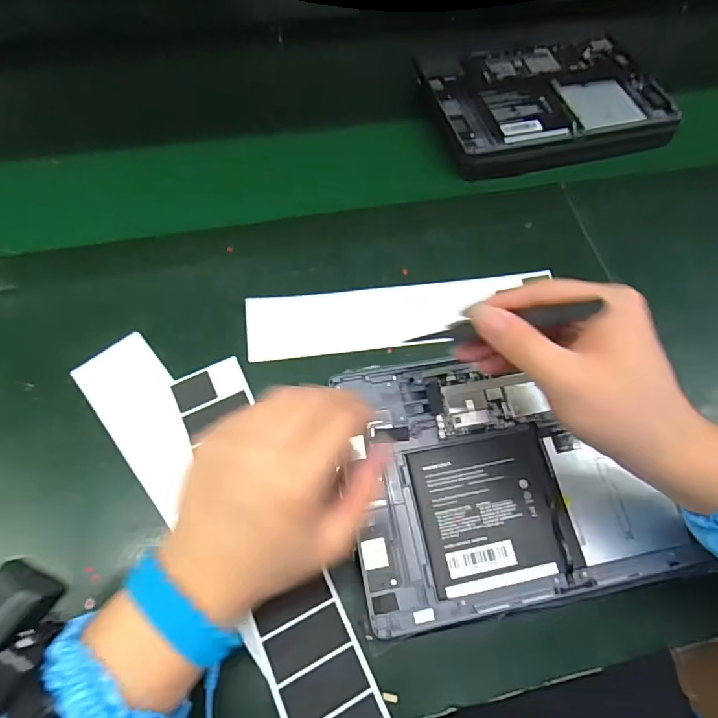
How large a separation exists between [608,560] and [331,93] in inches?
24.99

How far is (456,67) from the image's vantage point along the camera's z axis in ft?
1.68

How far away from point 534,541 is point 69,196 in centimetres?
52.7

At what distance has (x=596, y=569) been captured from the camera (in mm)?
291

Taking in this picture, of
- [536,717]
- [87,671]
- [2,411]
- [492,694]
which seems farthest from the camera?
[536,717]

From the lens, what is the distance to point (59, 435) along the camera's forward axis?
33.6cm

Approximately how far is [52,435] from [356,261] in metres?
0.27

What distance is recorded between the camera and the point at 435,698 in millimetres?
281

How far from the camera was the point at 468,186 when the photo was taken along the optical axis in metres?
0.46

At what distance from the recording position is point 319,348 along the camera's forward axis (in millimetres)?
378

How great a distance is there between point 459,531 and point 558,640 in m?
0.10

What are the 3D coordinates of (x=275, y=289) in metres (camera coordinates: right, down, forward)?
(-0.073, -0.060, 0.400)

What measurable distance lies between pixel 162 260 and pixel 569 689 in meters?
0.54

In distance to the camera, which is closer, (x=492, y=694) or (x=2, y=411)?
(x=492, y=694)

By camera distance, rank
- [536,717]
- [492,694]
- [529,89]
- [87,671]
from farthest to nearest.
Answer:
1. [529,89]
2. [536,717]
3. [492,694]
4. [87,671]

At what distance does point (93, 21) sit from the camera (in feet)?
2.42

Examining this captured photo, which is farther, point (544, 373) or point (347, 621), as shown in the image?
point (347, 621)

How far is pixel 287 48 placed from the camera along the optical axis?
628 millimetres

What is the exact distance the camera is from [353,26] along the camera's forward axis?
0.59 metres

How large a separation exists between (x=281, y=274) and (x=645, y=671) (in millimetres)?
532

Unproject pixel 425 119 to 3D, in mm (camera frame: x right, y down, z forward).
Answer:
(72, -258, 497)

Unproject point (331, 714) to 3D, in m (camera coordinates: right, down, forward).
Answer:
(-0.016, 0.209, 0.271)
